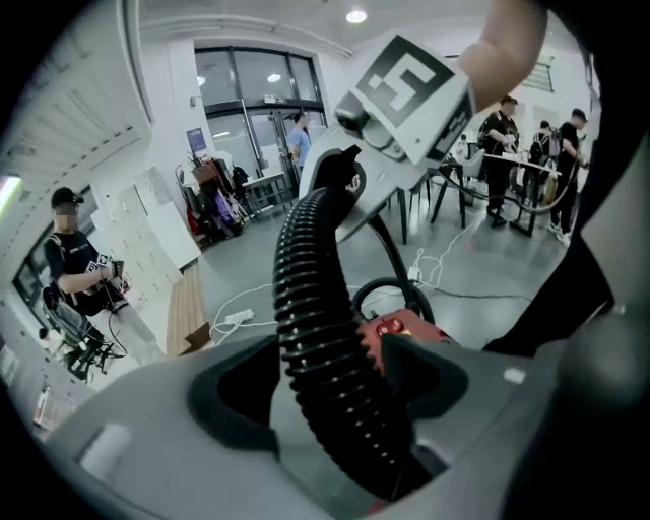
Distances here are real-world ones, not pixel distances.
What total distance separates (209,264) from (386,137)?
2402 mm

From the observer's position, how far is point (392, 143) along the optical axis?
0.333ft

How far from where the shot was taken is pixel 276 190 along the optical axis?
340.3 cm

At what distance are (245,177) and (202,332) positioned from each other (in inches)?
112.08

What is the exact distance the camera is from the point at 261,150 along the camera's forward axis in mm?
3135

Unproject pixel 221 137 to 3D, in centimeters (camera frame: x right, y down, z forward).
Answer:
(-238.5, -265.0, 238.9)

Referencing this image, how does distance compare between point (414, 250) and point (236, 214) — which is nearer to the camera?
point (414, 250)

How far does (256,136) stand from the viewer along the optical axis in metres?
2.91

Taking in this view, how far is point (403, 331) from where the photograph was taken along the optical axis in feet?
0.91

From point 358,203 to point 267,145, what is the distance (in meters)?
4.46

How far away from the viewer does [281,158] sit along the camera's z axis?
3566 mm

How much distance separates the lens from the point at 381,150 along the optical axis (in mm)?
110

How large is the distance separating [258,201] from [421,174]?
12.464 feet

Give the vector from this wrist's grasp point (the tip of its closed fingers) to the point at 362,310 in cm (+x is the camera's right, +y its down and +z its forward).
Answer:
(17.0, 24.4, 72.3)

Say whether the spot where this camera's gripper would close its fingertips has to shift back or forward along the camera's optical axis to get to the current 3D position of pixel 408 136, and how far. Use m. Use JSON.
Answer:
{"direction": "back", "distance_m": 0.033}

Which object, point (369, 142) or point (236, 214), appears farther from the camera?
point (236, 214)

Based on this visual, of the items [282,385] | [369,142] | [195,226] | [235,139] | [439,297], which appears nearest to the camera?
[369,142]

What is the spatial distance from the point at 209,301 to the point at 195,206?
6.463ft

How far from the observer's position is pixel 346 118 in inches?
3.83

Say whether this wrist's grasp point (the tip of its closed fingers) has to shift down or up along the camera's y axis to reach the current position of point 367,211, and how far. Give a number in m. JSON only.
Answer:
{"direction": "up", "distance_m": 0.099}

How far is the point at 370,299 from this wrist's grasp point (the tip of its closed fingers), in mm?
828

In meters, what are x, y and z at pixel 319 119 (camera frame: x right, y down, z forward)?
(-0.365, -4.445, 3.865)

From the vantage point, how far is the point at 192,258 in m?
2.17

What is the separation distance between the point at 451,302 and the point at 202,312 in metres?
2.00

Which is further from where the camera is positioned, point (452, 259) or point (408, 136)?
point (452, 259)

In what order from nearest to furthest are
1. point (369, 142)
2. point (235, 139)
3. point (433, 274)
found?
point (369, 142) < point (433, 274) < point (235, 139)

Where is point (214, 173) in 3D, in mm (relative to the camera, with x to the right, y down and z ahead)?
(-1980, -1457, 2034)
